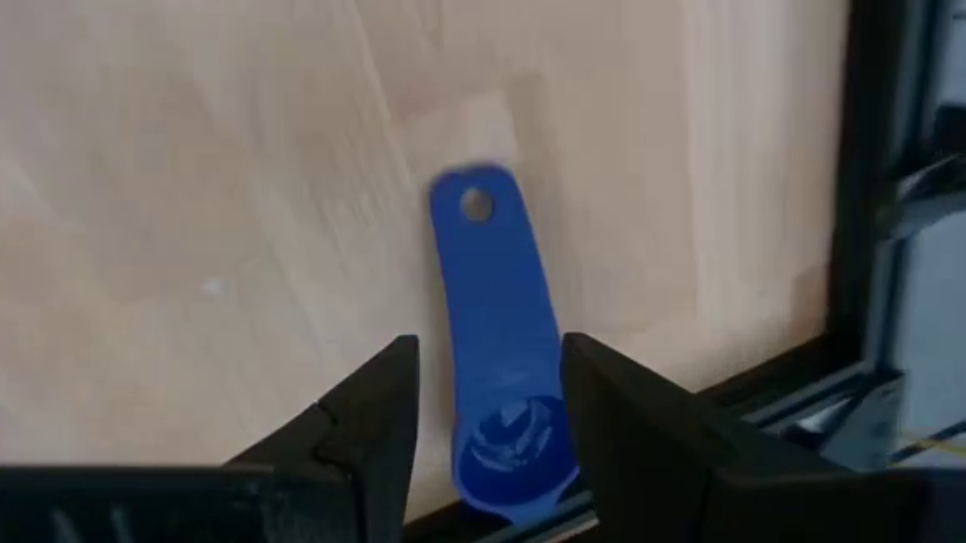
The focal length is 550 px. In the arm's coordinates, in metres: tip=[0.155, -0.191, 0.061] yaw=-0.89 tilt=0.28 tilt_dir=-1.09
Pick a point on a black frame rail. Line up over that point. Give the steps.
Black frame rail: at (833, 343)
Where the gripper would land: (409, 233)
Gap right in the image ~ 0.187 m
Gap up in the image ~ -0.066 m
Image right, in the arm's axes = (cos(yaw), sin(yaw)) = (cos(-0.89), sin(-0.89)) = (0.629, -0.777)
Image up, in the arm's axes = (-sin(yaw), cos(yaw)) = (0.777, 0.629)
Move = gap right * image right + gap up * image up = 0.187 * (0.629, -0.777) + (-0.066) * (0.777, 0.629) = (0.066, -0.187) m
Goal = tip + move = (0.155, -0.191) + (0.066, -0.187) = (0.221, -0.378) m
Length of the move = sqrt(0.066**2 + (-0.187)**2) = 0.198 m
Lined up to begin with (within 0.02 m)? 0.198 >= 0.02, so no
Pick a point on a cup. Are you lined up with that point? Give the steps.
Cup: at (502, 352)
Where the gripper would land: (409, 233)
Gap right in the image ~ 0.026 m
Gap up in the image ~ -0.036 m
Image right, in the arm's axes = (cos(yaw), sin(yaw)) = (cos(-0.89), sin(-0.89)) = (0.629, -0.777)
Image up, in the arm's axes = (-sin(yaw), cos(yaw)) = (0.777, 0.629)
Move = gap right * image right + gap up * image up = 0.026 * (0.629, -0.777) + (-0.036) * (0.777, 0.629) = (-0.012, -0.043) m
Goal = tip + move = (0.155, -0.191) + (-0.012, -0.043) = (0.143, -0.234) m
Length of the move = sqrt((-0.012)**2 + (-0.043)**2) = 0.045 m
Lined up (within 0.02 m)? 0.045 >= 0.02, so no
